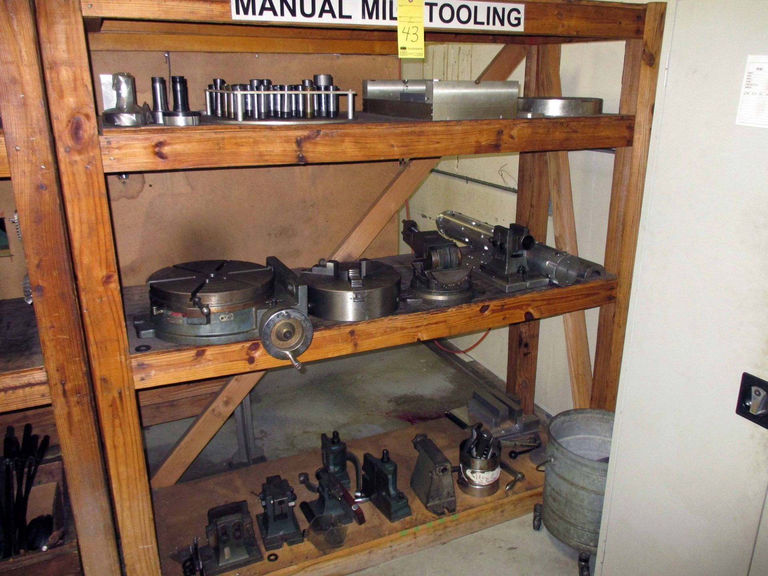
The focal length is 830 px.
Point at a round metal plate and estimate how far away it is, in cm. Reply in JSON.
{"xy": [211, 283], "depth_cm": 200.8}
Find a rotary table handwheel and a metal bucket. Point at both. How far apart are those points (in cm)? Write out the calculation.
Rotary table handwheel: at (286, 333), depth ≈ 195.6 cm
Metal bucket: at (577, 476), depth ≈ 226.4 cm
Gap across the image ≈ 85.8 cm
Depth gap = 226.4 - 195.6 = 30.8 cm
Straight-line distance = sqrt(gap across the image^2 + depth gap^2) = sqrt(85.8^2 + 30.8^2) = 91.2 cm
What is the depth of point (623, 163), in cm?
232.3
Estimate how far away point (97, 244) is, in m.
1.775
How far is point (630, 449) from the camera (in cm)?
199.0
